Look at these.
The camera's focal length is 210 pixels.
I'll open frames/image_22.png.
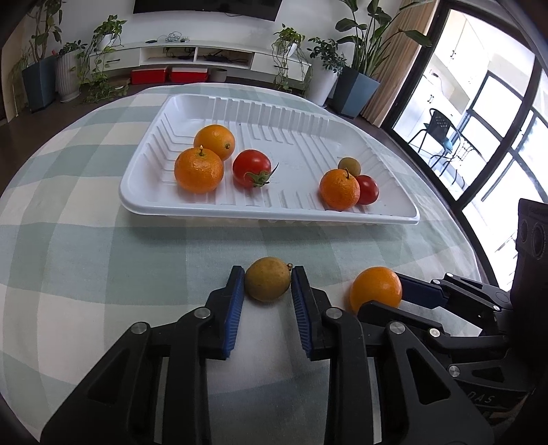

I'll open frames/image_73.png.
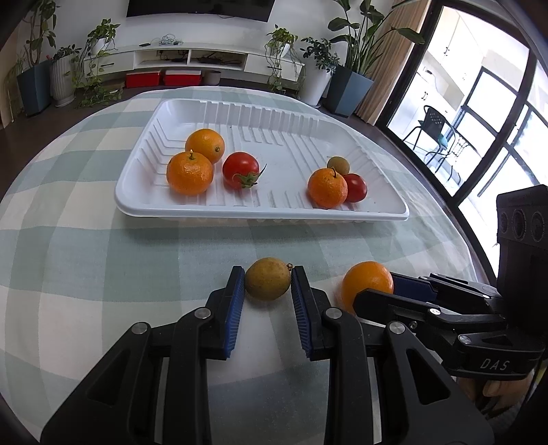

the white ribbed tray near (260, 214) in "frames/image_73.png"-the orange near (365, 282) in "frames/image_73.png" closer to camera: The orange
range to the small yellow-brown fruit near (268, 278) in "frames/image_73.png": 12 centimetres
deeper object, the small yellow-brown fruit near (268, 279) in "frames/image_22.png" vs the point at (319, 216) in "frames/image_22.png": The point at (319, 216) in "frames/image_22.png"
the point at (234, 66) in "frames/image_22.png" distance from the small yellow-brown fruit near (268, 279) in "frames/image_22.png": 212 centimetres
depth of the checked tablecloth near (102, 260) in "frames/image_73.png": 12 centimetres
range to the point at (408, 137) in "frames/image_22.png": 243 centimetres
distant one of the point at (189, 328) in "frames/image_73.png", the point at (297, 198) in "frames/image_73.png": The point at (297, 198) in "frames/image_73.png"
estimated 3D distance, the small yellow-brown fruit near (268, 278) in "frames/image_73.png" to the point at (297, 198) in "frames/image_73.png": 12 centimetres
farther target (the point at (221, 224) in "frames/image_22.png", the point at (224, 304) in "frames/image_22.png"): The point at (221, 224) in "frames/image_22.png"
